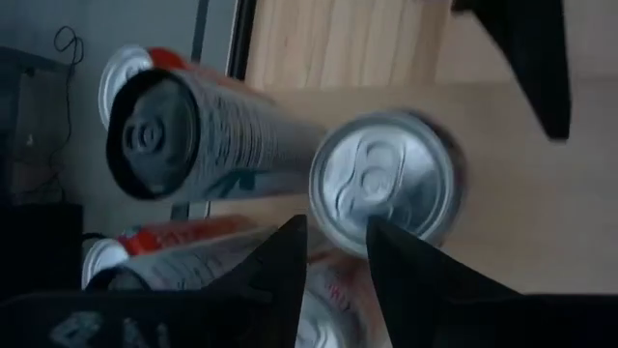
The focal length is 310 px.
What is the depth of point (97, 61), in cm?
206.9
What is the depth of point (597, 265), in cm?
17.8
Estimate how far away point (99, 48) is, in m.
2.063
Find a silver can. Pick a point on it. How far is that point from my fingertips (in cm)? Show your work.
Where the fingertips would meet: pixel (340, 231), depth ≈ 11.0 cm
Silver can: pixel (207, 144), depth ≈ 11.4 cm
Ahead = object depth − fingertip depth = 11.4 − 11.0 = 0.4 cm
Right of the fingertips ≈ -4.8 cm
Down from the fingertips ≈ -3.1 cm
Total distance = √(ahead² + right² + down²) = √(0.4² + (-4.8)² + (-3.1)²) = 5.7 cm
